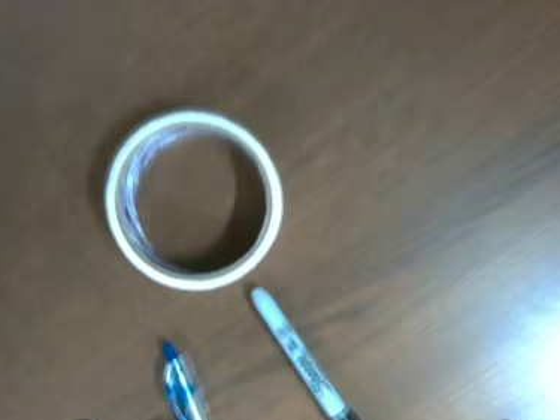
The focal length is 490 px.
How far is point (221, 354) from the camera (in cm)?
28.5
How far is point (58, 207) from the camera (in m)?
0.275
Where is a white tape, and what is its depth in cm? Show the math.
Location: (181, 124)
Endpoints: (129, 136), (255, 263)
Apparent span = sqrt((255 - 129)**2 + (263 - 136)**2) = 179 px
True span ~ 9.1 cm
Depth = focal length * true span / apparent span = 490 * 9.1 / 179 = 24.9 cm
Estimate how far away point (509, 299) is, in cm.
28.3
